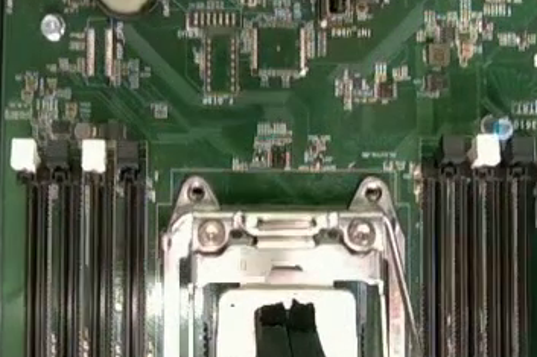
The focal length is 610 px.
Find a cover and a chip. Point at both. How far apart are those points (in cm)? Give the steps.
Cover: pixel (283, 242), depth ≈ 18.4 cm
Chip: pixel (235, 331), depth ≈ 17.9 cm
Difference across the image ≈ 3.0 cm
Depth difference = 18.4 − 17.9 = 0.5 cm
Total distance = √(difference across the image² + depth difference²) = √(3.0² + 0.5²) = 3.0 cm
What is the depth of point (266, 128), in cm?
19.2
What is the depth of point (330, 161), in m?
0.191
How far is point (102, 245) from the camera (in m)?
0.187
